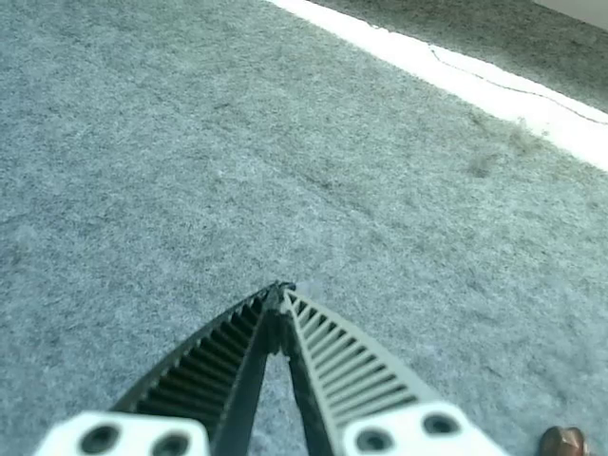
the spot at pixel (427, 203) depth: 243mm
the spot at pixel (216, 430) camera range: 78mm
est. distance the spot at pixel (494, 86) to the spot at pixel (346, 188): 151mm
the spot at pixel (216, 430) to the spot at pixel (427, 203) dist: 193mm
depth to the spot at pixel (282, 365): 187mm
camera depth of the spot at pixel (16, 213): 222mm
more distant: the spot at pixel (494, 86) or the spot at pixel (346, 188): the spot at pixel (494, 86)
